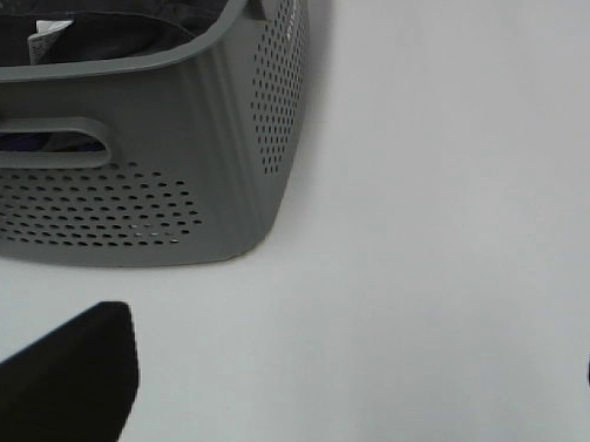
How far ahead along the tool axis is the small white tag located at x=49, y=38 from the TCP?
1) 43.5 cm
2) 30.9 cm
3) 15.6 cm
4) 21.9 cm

2

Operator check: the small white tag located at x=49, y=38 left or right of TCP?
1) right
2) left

2

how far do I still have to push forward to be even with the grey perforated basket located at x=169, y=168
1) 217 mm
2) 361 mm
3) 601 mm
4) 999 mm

1

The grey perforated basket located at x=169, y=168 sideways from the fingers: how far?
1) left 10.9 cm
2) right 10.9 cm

1

